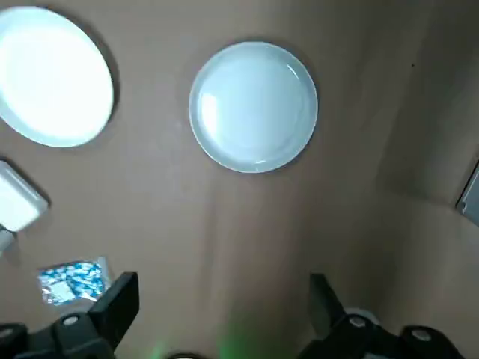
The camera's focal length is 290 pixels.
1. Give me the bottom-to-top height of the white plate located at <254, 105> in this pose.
1.6cm
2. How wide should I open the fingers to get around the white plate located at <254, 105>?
18.3cm
